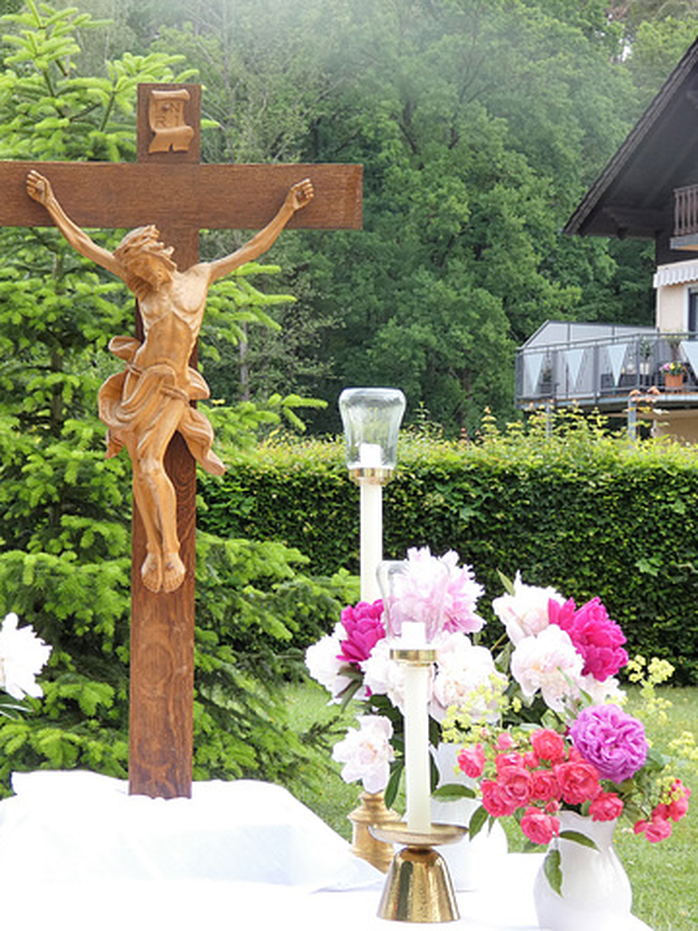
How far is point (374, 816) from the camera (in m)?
2.60
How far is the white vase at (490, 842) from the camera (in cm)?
238.7
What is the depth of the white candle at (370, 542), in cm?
265.6
